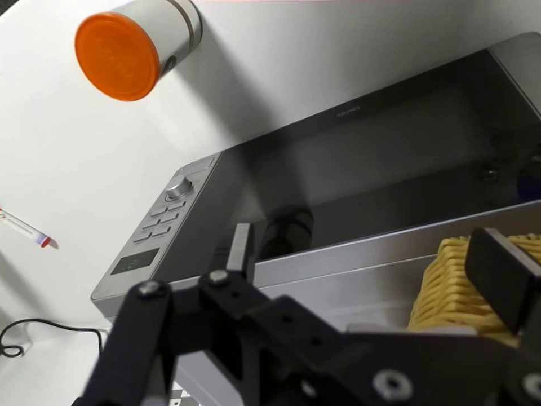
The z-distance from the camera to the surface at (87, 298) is 83.6 centimetres.
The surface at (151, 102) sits 50.9 centimetres from the camera.
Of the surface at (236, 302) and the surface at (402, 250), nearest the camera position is the surface at (236, 302).
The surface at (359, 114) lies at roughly 40.2 centimetres from the camera.
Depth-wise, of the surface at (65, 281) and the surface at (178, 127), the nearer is the surface at (178, 127).
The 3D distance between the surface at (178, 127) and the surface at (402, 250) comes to 37.1 centimetres.
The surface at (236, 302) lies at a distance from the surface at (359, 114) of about 33.5 centimetres.
